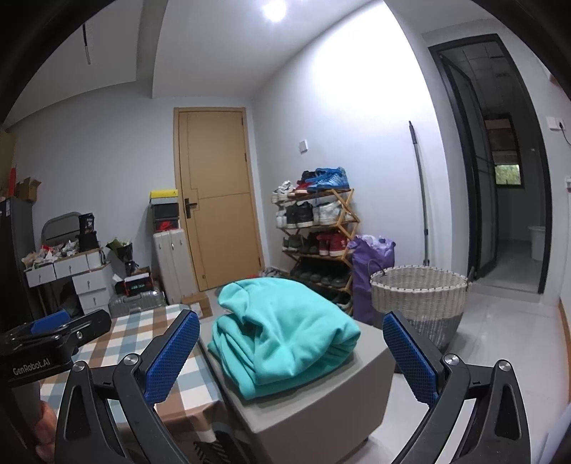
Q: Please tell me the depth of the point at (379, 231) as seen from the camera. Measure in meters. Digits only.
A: 1.284
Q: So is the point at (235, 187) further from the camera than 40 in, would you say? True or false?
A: true
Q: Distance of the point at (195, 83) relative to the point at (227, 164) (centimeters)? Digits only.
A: 104.3
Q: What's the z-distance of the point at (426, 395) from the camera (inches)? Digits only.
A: 2.6
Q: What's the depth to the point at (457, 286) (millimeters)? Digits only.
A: 644
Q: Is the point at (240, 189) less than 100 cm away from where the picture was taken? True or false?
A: false
